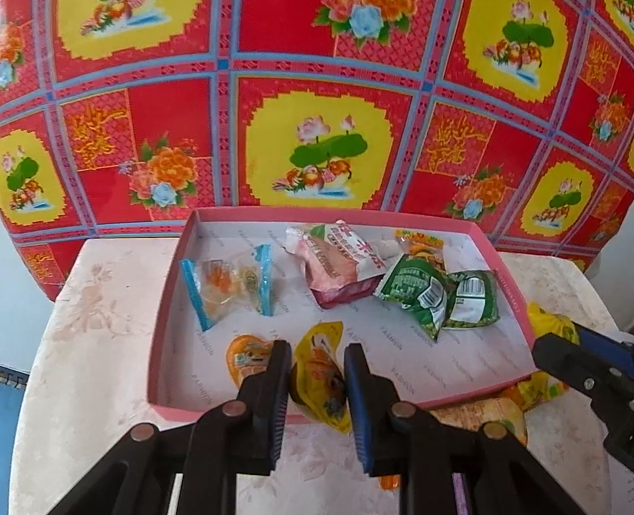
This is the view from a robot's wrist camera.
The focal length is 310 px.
### Work out how far the surface at [370, 339] is from the camera's viewpoint.
211 mm

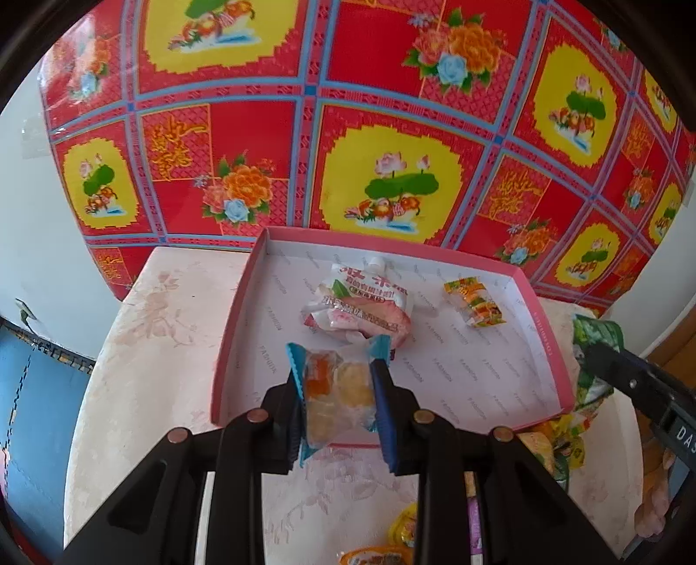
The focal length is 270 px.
### Work out how far the surface at [501, 392] is from the camera's viewpoint.
185 mm

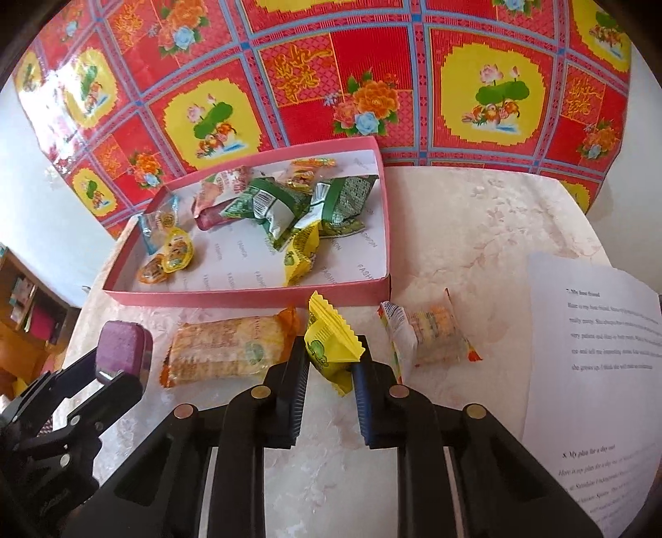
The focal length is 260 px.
### Work out how far the surface at [452, 219] is from the camera's viewpoint.
186 mm

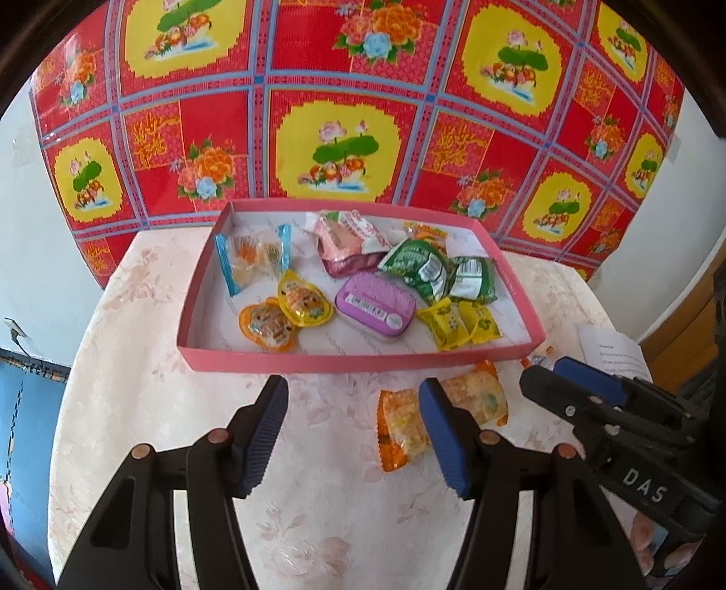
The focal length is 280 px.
### Work out how far the surface at [431, 503] is from the camera's viewpoint.
136 mm

